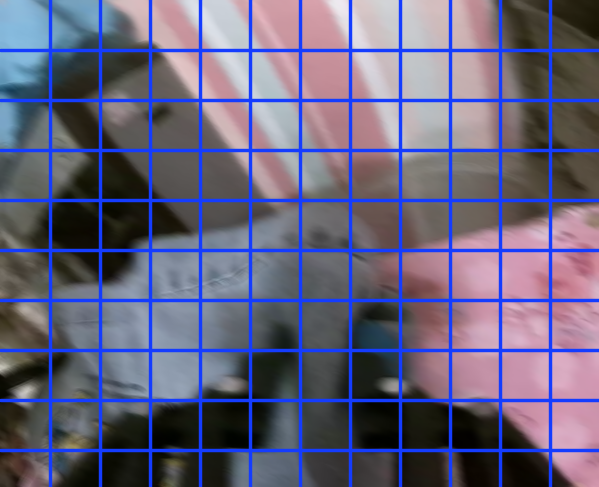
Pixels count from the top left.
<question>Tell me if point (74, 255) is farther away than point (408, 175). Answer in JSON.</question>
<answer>{"answer": false}</answer>
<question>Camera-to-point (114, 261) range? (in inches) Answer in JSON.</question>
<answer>{"answer_in": 20.5}</answer>
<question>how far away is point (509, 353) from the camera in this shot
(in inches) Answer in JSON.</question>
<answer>{"answer_in": 4.7}</answer>
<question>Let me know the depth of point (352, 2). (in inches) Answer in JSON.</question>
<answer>{"answer_in": 15.7}</answer>
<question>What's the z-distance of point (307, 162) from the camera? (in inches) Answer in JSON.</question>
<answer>{"answer_in": 26.6}</answer>
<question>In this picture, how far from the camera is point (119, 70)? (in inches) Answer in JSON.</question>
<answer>{"answer_in": 14.5}</answer>
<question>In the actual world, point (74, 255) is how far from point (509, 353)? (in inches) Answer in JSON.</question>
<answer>{"answer_in": 26.5}</answer>
